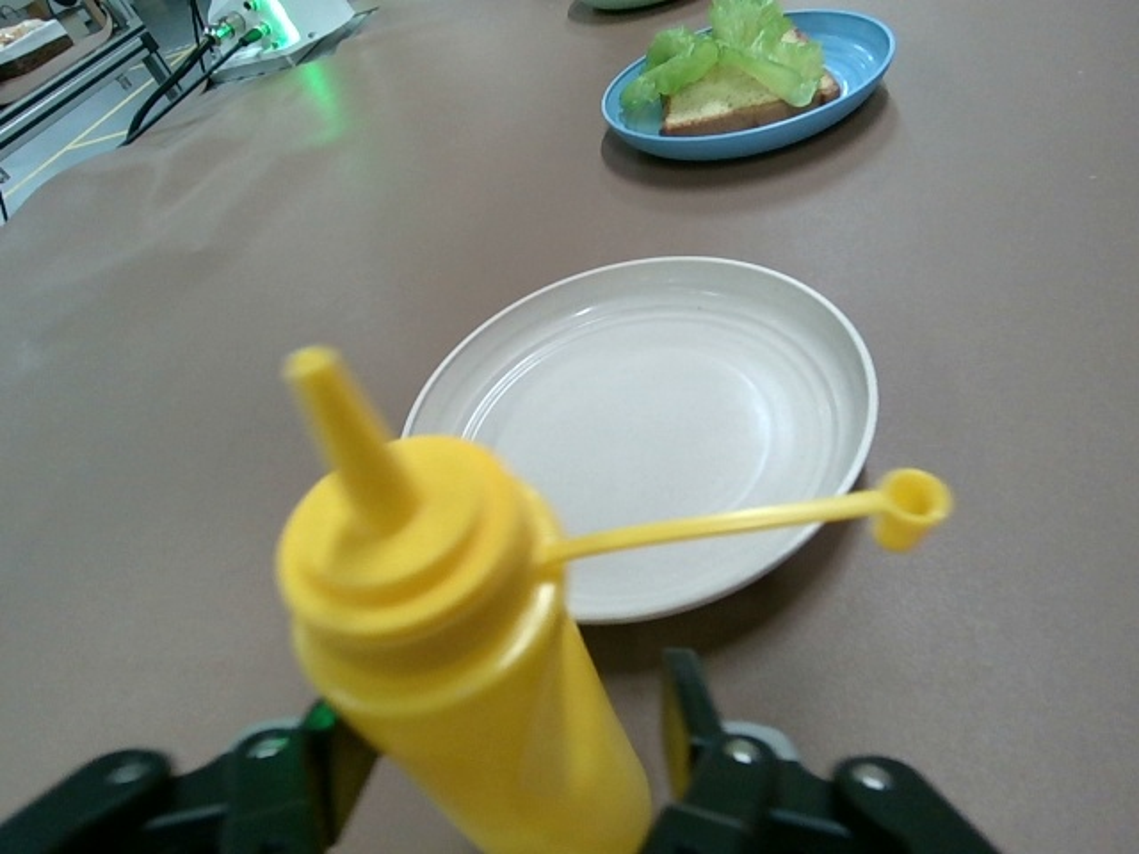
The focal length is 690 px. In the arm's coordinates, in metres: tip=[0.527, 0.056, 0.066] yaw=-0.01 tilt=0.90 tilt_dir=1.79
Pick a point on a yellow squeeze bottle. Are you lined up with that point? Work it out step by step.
Yellow squeeze bottle: pixel (436, 636)
Going straight down, the gripper lands at: (528, 680)
Gap right in the image ≈ 0.009 m (measured parallel to the ground, though from here the point appears left of the landing spot)
Gap up in the image ≈ -0.023 m (measured parallel to the ground, though from here the point appears above the landing spot)
Image right, in the arm's axes = (cos(yaw), sin(yaw)) = (cos(-0.01), sin(-0.01)) = (1.000, -0.010)
Image up, in the arm's axes = (-sin(yaw), cos(yaw)) = (0.010, 1.000)
Move = gap right · image right + gap up · image up = 0.009 · (1.000, -0.010) + (-0.023) · (0.010, 1.000) = (0.009, -0.023) m
Target = tip + move = (0.527, 0.056) + (0.009, -0.023) = (0.536, 0.033) m
Length of the move = √(0.009² + (-0.023)²) = 0.025 m
Lined up (within 0.02 m)? 0.025 ≥ 0.02, so no
